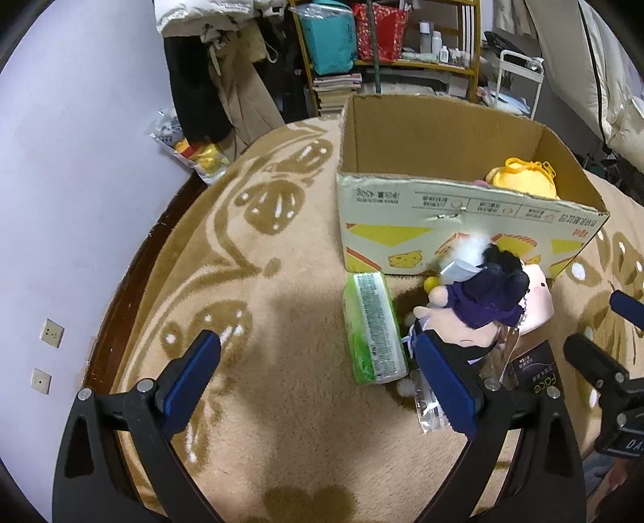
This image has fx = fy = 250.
<question>Give me the depth of point (165, 389).</question>
<answer>The distance from the camera to point (165, 389) is 6.2cm.</answer>
<question>Nearer to camera: point (312, 398), or point (116, 184)?</question>
<answer>Between point (312, 398) and point (116, 184), the one that comes first in depth is point (312, 398).</answer>
<question>Kindly provide the distance between point (165, 389) and point (266, 321).</question>
<answer>The vector from point (165, 389) to point (266, 321) has a length of 16.0cm.</answer>
<question>ok so point (266, 321) and point (363, 55), which one is further away from the camera in this shot</question>
<answer>Of the pair point (266, 321) and point (363, 55), the one farther out is point (363, 55).</answer>
<question>Is the camera more than 10cm away from point (330, 225)?</question>
<answer>Yes.</answer>
<question>What is the distance between the camera and point (215, 204)?</question>
<answer>The depth of point (215, 204) is 36.5cm.</answer>
<question>Could you work out the distance between point (215, 204) and point (116, 184)?</question>
<answer>Point (215, 204) and point (116, 184) sit about 71.1cm from each other.</answer>
